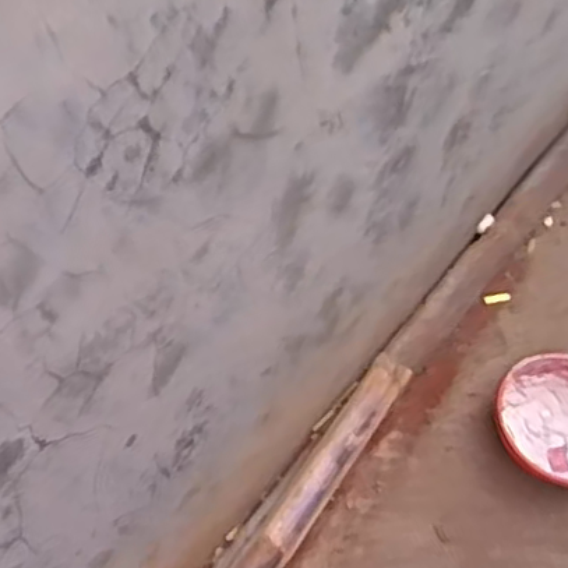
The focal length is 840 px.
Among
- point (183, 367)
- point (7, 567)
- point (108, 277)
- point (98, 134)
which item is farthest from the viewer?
point (183, 367)

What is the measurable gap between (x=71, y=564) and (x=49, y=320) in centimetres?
38.0

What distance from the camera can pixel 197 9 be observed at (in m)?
0.508

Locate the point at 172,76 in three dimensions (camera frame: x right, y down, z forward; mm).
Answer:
(-71, -130, 526)

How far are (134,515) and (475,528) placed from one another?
2.351 ft

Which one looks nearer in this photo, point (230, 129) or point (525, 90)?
point (230, 129)

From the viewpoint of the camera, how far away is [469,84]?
108.1cm

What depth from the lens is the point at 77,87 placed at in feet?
1.474

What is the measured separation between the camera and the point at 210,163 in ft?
2.048

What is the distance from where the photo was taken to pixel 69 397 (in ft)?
2.068

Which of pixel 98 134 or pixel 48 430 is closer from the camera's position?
pixel 98 134

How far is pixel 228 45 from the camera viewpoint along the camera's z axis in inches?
22.03

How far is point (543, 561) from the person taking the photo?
4.543ft

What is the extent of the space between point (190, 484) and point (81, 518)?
234mm

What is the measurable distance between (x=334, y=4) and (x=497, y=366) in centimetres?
106.8

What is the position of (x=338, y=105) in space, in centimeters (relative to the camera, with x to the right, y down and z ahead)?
(4.8, -16.2, 77.5)

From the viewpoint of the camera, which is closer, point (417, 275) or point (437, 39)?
point (437, 39)

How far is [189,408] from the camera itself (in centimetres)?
87.3

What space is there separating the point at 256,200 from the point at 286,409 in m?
0.538

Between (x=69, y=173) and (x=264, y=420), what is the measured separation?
717mm

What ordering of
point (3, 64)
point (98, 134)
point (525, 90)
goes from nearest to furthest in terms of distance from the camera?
point (3, 64) → point (98, 134) → point (525, 90)

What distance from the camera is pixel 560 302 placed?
1650 mm

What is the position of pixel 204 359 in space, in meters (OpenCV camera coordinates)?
(-0.079, 0.075, 0.823)
